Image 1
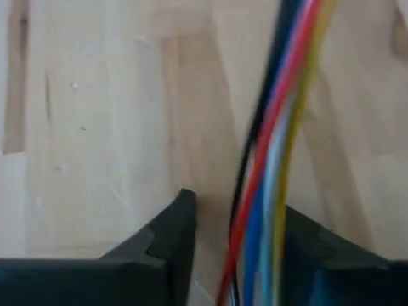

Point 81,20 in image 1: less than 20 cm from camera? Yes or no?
Yes
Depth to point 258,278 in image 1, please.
The depth is 9.3 cm.
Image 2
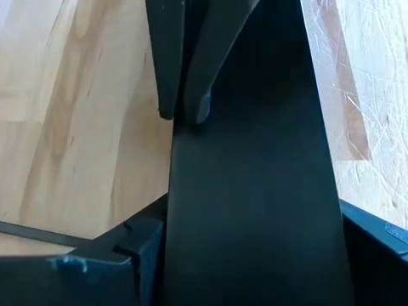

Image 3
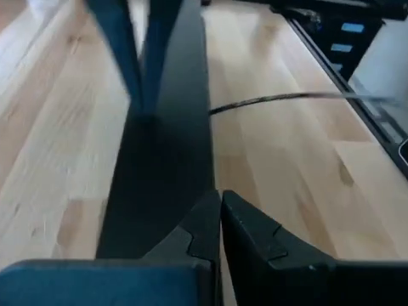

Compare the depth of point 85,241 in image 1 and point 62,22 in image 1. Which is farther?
That's point 62,22 in image 1.
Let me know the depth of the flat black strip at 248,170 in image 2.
The camera is 8.2 cm from the flat black strip at 248,170 in image 2.
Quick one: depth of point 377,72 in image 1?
About 12.0 cm.
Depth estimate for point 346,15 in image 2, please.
18.0 cm, roughly.
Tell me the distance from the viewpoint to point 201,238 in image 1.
It's about 10.1 cm away.
